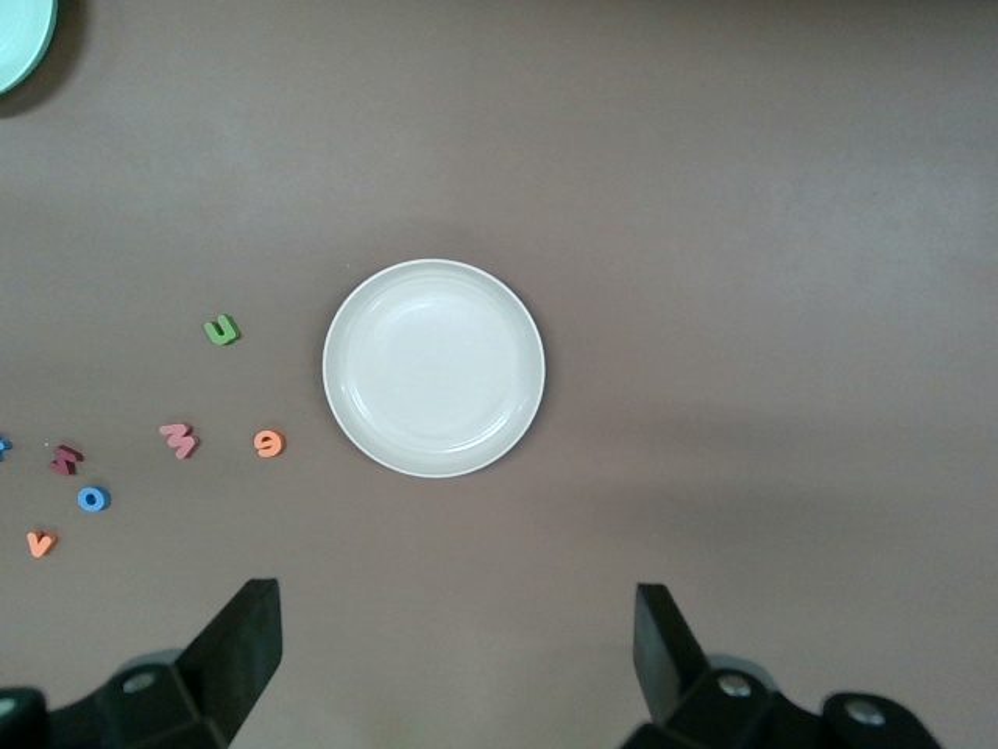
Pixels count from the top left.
distance camera the beige plate near x=434, y=367
In cm, please. -> 56.0 cm
is the beige plate near x=434, y=367 thinner than 12 cm across
(Y/N) -> N
